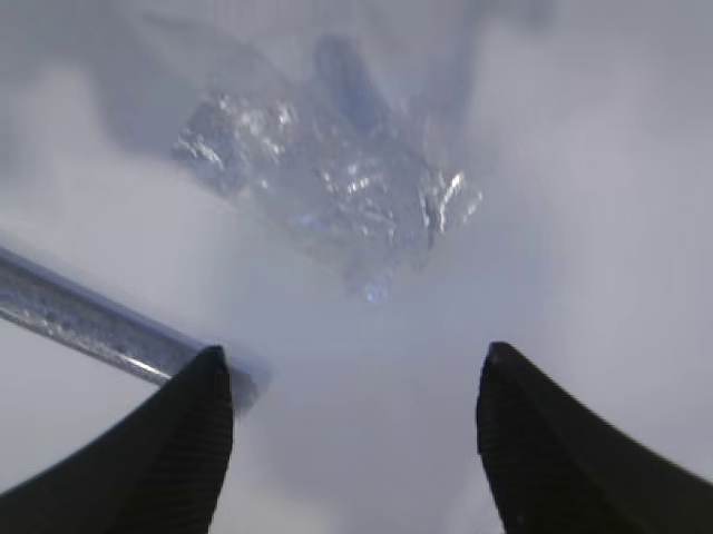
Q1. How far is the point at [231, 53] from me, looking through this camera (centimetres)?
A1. Its depth is about 15.4 cm.

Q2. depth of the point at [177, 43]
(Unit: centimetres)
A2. About 15.1 cm.

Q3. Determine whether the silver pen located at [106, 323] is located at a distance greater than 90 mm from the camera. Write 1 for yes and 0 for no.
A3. 1

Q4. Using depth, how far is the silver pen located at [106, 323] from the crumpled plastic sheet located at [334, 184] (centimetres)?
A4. Around 8.8 cm, point to point.

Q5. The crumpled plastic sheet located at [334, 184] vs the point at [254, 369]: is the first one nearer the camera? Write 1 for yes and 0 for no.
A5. 1

